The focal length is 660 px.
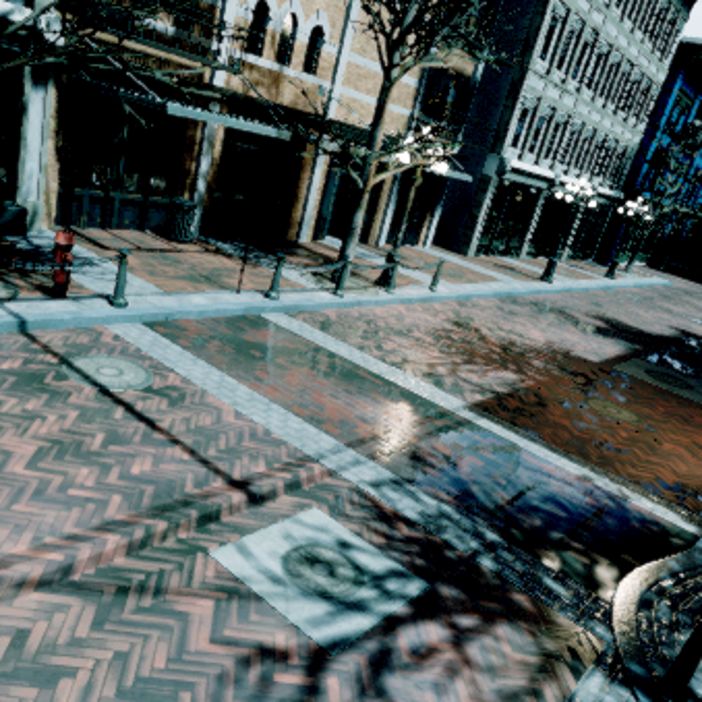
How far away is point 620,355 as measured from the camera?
16.5 metres

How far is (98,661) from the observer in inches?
155

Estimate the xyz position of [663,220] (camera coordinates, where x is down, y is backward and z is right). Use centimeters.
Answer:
(-823, -4387, 2008)

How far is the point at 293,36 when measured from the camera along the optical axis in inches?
655

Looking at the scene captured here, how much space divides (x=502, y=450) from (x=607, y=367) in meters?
7.20

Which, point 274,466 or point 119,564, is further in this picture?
point 274,466

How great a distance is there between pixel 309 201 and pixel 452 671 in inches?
622

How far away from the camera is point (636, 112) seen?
112 feet

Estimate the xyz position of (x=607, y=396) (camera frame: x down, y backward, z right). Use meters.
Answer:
(0.90, -12.64, 4.85)

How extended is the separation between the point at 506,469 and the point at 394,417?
162cm

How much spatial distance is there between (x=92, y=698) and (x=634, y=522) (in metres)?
6.30

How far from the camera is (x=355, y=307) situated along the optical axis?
1421 cm

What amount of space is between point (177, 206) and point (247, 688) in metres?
12.4

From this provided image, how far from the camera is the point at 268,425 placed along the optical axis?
7.69 meters

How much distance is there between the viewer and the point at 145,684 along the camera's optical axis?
12.7 feet

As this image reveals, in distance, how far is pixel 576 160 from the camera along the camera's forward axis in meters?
30.6

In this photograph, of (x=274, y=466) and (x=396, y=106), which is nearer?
(x=274, y=466)

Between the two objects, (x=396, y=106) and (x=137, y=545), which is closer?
(x=137, y=545)

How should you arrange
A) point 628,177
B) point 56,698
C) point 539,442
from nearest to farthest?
point 56,698 < point 539,442 < point 628,177

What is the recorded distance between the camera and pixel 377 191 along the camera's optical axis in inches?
856

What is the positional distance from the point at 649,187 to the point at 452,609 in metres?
39.6

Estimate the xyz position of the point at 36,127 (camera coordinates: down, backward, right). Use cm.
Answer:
(-400, -1217, -570)

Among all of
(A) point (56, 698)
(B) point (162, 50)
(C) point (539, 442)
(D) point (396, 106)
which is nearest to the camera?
(A) point (56, 698)
